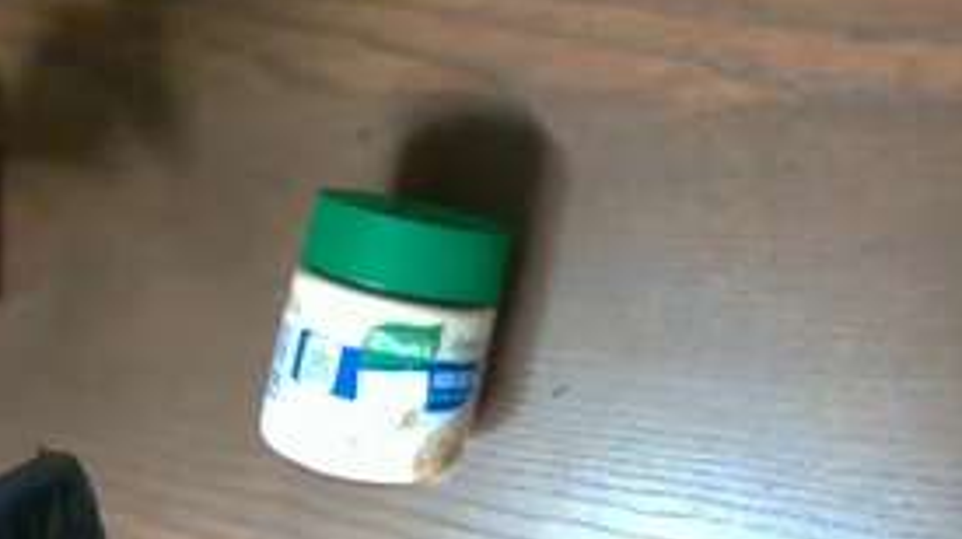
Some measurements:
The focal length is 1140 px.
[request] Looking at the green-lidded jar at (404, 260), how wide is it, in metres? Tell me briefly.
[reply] The real-world width of the green-lidded jar at (404, 260) is close to 0.062 metres.
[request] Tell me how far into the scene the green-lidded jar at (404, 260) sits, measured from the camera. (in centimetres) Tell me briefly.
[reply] The range from the camera to the green-lidded jar at (404, 260) is 35.0 centimetres.
